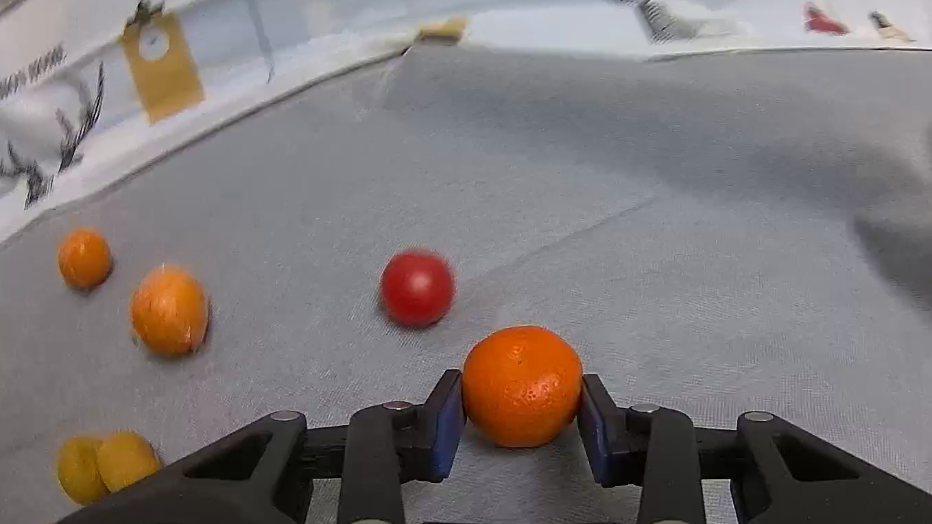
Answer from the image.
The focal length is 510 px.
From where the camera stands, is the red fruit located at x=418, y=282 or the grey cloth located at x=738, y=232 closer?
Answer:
Closer: the red fruit
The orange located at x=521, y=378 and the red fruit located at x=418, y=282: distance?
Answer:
Somewhere around 8.2 cm.
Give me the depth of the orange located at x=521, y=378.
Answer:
It's about 12.7 cm away.
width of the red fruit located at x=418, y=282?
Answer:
Approximately 2.9 cm.
